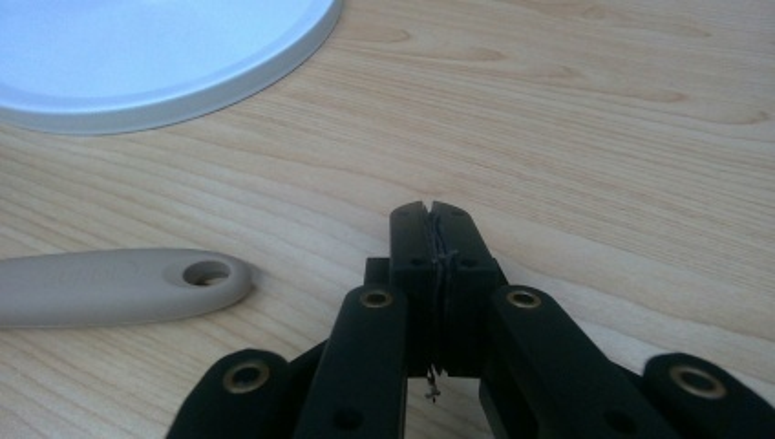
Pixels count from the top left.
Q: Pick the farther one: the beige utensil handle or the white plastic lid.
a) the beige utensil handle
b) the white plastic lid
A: b) the white plastic lid
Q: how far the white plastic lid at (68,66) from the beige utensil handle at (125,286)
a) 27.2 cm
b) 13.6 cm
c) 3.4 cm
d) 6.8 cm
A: b) 13.6 cm
